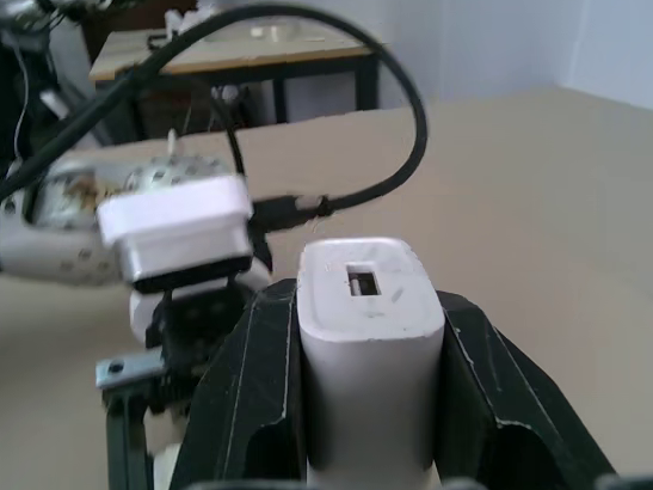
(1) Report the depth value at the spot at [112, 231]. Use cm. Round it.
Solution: 15 centimetres
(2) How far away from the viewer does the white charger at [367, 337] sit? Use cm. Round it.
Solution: 7 centimetres
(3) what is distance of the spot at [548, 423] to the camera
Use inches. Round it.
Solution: 2 inches
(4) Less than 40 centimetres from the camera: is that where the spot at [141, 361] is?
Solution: yes
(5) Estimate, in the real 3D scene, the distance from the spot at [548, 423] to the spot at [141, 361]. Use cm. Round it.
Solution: 18 centimetres
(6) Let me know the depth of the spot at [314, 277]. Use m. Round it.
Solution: 0.08 metres
